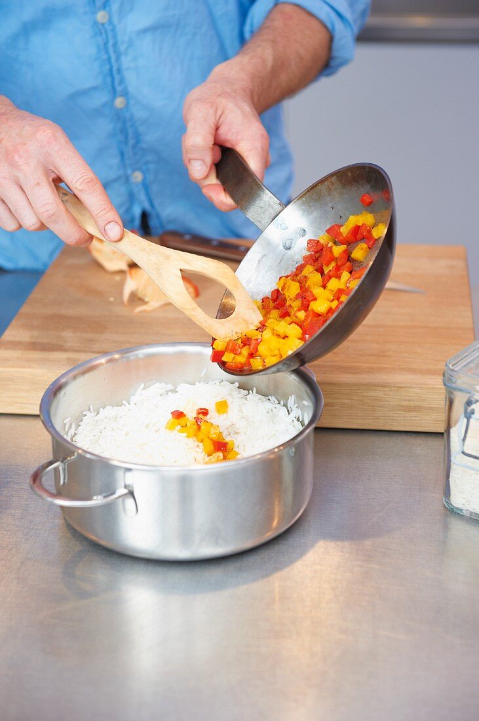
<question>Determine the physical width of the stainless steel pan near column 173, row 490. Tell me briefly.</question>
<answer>Looks like 18 centimeters.</answer>
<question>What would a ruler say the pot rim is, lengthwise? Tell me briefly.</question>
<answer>It comes to about 21 centimeters.</answer>
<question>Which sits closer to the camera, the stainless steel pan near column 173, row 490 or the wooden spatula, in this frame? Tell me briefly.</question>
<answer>Should be the stainless steel pan.</answer>
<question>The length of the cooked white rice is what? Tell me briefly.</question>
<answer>Roughly 18 centimeters.</answer>
